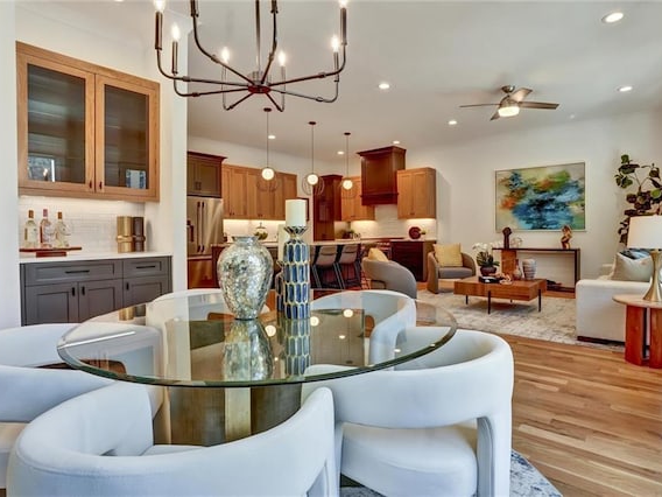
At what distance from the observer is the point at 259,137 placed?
7490 millimetres

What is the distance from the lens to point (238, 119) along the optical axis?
249 inches

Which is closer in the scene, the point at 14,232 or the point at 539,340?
the point at 14,232

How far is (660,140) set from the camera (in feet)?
19.6

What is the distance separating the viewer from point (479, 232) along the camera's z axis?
7740mm

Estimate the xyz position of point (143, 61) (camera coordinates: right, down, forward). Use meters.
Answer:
(-1.71, -1.71, 3.61)

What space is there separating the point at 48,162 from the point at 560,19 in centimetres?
441

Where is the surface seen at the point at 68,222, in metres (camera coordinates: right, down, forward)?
(-2.21, -0.22, 3.34)

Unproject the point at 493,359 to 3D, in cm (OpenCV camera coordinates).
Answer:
(49, 34, 117)

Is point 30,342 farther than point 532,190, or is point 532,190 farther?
point 532,190

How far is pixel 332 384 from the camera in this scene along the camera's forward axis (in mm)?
1156

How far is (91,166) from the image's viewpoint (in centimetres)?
323

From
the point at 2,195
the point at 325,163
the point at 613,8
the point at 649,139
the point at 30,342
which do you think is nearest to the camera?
the point at 30,342

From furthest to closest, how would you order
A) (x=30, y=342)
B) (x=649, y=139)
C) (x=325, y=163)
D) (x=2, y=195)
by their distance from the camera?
(x=325, y=163) → (x=649, y=139) → (x=2, y=195) → (x=30, y=342)

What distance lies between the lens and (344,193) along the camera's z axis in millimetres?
9526

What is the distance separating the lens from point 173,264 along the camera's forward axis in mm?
3458

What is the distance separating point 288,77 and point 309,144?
133 inches

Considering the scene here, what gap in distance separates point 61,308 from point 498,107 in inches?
219

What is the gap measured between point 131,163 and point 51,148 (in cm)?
56

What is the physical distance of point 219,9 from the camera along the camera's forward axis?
3.17 metres

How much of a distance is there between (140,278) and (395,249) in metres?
5.70

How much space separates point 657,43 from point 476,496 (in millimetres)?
4751
